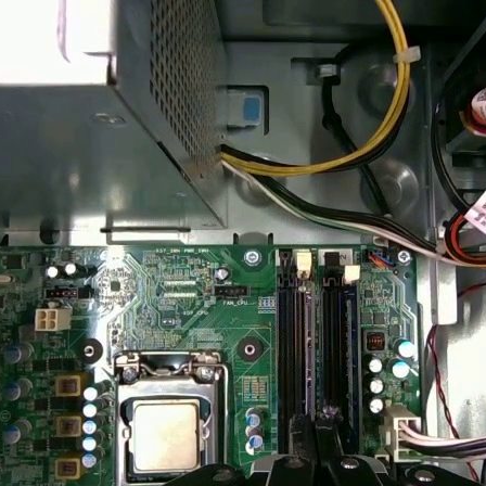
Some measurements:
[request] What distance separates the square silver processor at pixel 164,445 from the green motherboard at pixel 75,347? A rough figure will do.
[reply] approx. 0.06 m
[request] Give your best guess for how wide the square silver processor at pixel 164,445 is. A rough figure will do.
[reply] approx. 0.03 m
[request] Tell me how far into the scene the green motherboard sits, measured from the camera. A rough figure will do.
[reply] approx. 0.20 m
